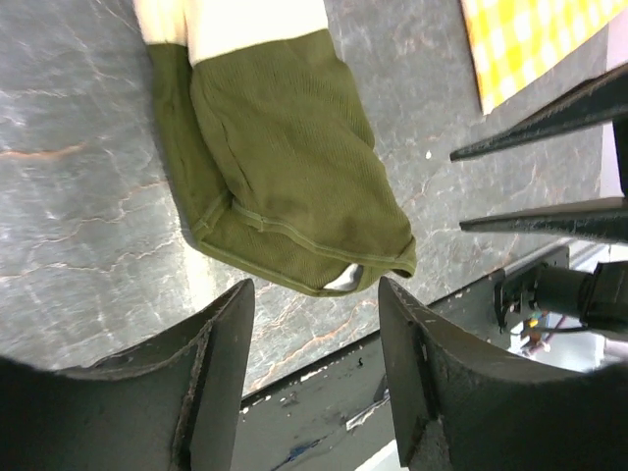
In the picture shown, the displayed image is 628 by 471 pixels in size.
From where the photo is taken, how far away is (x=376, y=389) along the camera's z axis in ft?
1.176

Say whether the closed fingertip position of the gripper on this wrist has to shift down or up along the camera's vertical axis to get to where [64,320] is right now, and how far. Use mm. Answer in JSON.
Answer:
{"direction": "down", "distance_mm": 26}

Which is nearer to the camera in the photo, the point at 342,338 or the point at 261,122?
the point at 261,122

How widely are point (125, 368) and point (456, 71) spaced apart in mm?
402

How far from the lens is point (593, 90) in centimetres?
14.0

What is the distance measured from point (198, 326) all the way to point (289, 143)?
0.187m

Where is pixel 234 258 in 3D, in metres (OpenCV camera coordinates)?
(-0.057, 0.014, 0.255)

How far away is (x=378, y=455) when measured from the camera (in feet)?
1.215

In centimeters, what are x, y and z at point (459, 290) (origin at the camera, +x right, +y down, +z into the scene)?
(15.7, 6.0, 43.0)

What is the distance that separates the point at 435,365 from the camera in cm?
7.3

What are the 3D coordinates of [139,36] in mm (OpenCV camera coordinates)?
(-99, -110, 209)

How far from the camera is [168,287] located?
0.773 feet

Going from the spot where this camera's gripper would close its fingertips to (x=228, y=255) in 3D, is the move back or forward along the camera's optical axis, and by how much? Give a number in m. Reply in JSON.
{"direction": "forward", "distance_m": 0.103}

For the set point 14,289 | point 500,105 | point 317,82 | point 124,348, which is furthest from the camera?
point 500,105

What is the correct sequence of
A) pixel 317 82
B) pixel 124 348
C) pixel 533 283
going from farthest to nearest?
1. pixel 533 283
2. pixel 317 82
3. pixel 124 348

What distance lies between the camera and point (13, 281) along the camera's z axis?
0.621ft

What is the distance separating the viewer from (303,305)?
0.300 metres

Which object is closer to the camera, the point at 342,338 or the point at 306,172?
the point at 306,172

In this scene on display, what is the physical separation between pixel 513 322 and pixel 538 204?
0.163 metres

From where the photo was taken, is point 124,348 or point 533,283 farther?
point 533,283

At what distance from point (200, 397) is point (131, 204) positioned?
168 millimetres

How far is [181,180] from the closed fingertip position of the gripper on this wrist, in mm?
123

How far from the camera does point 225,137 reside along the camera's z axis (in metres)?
0.226

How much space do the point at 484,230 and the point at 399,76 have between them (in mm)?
204

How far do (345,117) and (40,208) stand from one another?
0.631 feet

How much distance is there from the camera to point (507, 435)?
52mm

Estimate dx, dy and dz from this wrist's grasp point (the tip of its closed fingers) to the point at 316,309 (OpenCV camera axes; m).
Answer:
(-0.001, 0.039, 0.158)
